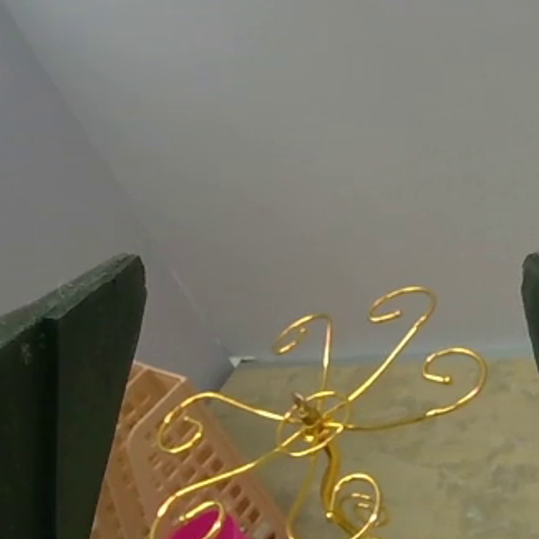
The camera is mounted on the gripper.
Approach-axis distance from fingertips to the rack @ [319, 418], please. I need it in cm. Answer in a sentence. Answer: Along the gripper's pointing direction, the rack @ [319, 418] lies ahead of the fingertips by 8 cm.
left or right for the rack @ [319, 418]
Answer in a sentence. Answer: With the gripper as reference, the rack @ [319, 418] sits to the left.
